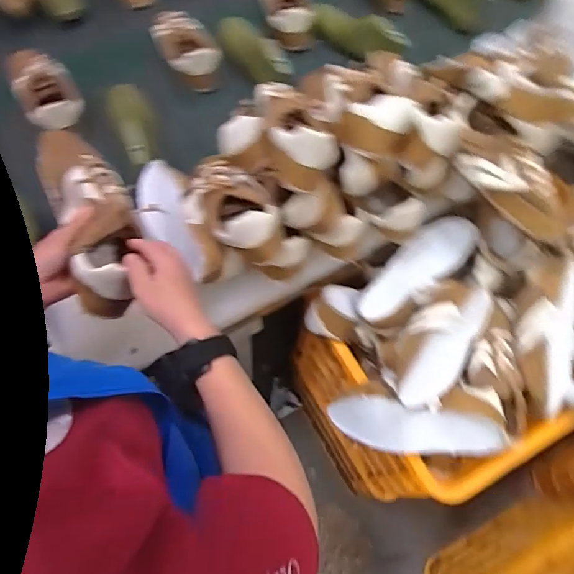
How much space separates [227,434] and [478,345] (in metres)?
0.49

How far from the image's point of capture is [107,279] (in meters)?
0.48

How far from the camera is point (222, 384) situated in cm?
40.4

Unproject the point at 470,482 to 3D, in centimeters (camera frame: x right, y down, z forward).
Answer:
(27.8, 29.6, 67.8)

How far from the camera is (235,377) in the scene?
1.360ft

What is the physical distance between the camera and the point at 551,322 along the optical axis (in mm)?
676

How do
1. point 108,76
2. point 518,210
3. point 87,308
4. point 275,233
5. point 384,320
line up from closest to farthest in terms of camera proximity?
point 87,308
point 275,233
point 518,210
point 384,320
point 108,76

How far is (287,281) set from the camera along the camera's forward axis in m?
0.68

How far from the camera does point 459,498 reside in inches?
26.13

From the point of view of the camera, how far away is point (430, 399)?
0.63 m

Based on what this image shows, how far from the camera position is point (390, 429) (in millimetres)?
668

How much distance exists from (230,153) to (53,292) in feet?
1.03

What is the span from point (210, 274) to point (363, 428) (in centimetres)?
33.2

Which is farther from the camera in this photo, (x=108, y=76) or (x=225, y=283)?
(x=108, y=76)

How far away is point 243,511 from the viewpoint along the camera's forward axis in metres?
0.29

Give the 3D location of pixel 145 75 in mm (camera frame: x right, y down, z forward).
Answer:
(-291, -433, 918)

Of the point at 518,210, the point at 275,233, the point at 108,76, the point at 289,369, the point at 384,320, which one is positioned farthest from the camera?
the point at 289,369

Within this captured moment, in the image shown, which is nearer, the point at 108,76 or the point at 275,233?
the point at 275,233

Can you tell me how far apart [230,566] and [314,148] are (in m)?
0.44

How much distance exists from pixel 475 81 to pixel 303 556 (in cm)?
62.6

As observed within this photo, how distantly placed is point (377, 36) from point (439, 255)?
47.3 centimetres

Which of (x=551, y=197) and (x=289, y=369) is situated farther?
(x=289, y=369)

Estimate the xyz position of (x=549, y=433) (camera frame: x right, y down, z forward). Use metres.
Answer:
(0.417, 0.233, 0.712)
